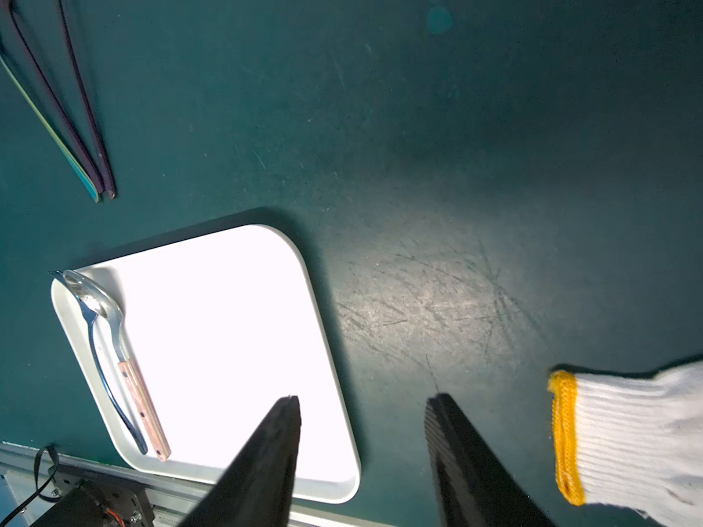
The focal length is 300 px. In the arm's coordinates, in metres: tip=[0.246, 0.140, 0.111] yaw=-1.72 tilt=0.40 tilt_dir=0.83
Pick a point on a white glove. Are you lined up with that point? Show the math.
White glove: pixel (666, 445)
Spot straight below the gripper: (417, 301)
Offset right in the picture ≈ 0.136 m
Offset up in the picture ≈ -0.057 m
Picture right, in the arm's axes = (cos(yaw), sin(yaw)) = (cos(-1.72), sin(-1.72)) = (-0.149, -0.989)
Picture up, in the arm's axes = (-sin(yaw), cos(yaw)) = (0.989, -0.149)
Move = offset right * picture right + offset up * picture up = 0.136 * (-0.149, -0.989) + (-0.057) * (0.989, -0.149) = (-0.077, -0.126) m
Goal = tip + move = (0.246, 0.140) + (-0.077, -0.126) = (0.169, 0.014) m
Length of the move = sqrt((-0.077)^2 + (-0.126)^2) = 0.148 m
Lined up (within 0.02 m)? 0.148 >= 0.02, so no
